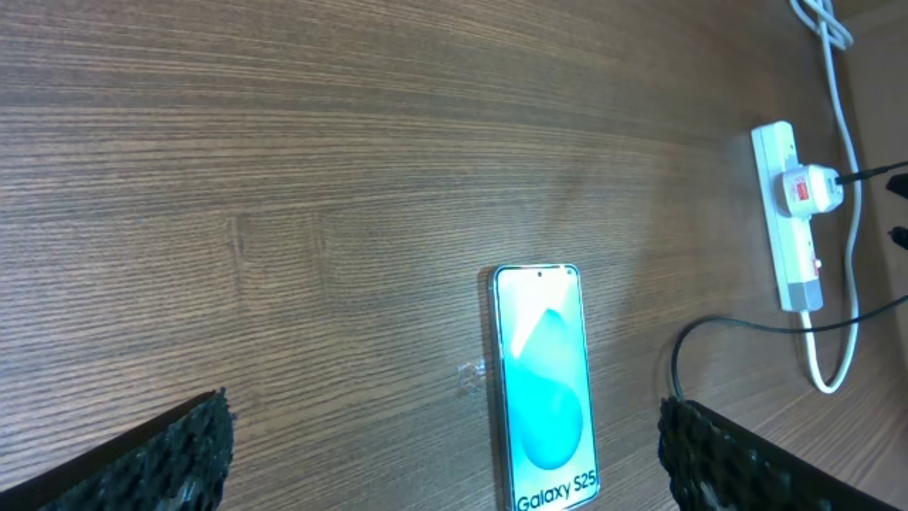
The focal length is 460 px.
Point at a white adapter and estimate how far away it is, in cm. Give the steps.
Location: (799, 186)
Edge pixels: (790, 125), (821, 307)
Span in the image = √((821 − 790)² + (307 − 125)²) = 185 px
Real span ≈ 19.6 cm
Depth = focal length × real span / span in the image = 460 × 19.6 / 185 = 48.7 cm
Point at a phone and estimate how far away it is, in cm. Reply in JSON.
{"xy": [546, 432], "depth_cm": 26.6}
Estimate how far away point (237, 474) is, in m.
0.184
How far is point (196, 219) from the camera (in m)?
0.189
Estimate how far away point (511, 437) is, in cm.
25.4
